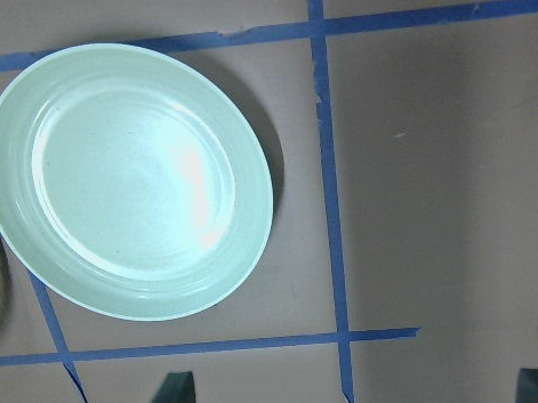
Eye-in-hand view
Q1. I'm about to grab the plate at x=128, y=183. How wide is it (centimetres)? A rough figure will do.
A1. 20 centimetres

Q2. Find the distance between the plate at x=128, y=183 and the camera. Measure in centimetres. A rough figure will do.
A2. 38 centimetres

